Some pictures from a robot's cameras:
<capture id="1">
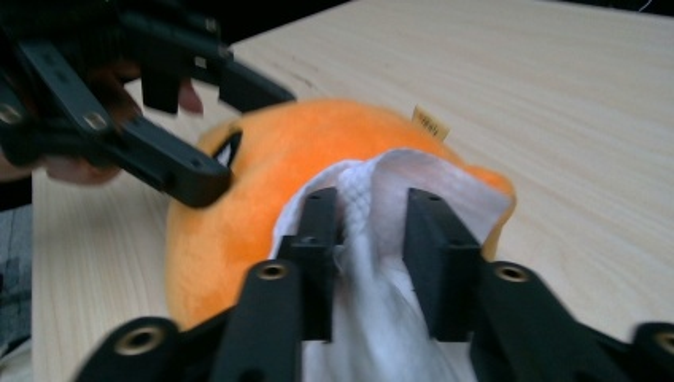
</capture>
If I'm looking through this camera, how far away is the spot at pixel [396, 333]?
I'd say 8 centimeters.

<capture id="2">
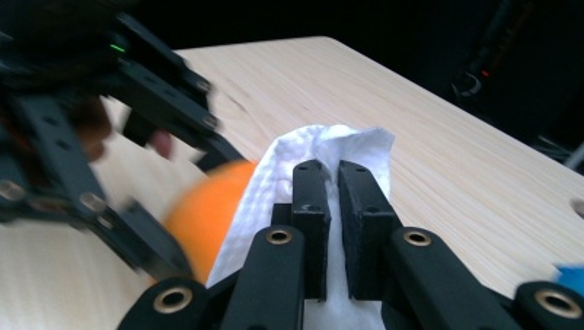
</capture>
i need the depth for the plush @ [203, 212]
I'd estimate 11 centimeters.

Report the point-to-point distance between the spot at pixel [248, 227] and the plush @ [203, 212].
The distance is about 2 centimeters.

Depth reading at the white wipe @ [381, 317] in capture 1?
Roughly 8 centimeters.

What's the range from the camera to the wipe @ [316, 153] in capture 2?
The depth is 12 centimeters.

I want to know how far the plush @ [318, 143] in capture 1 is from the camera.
12 centimeters from the camera.

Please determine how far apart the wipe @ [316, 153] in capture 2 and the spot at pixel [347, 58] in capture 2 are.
Approximately 54 centimeters.

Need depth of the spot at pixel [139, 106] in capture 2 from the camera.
Approximately 16 centimeters.

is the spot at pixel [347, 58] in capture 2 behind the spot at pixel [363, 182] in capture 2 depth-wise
yes

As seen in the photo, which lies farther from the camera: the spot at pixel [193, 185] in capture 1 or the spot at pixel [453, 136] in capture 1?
The spot at pixel [453, 136] in capture 1, it's more distant.

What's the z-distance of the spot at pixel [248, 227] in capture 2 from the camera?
10 centimeters or so.

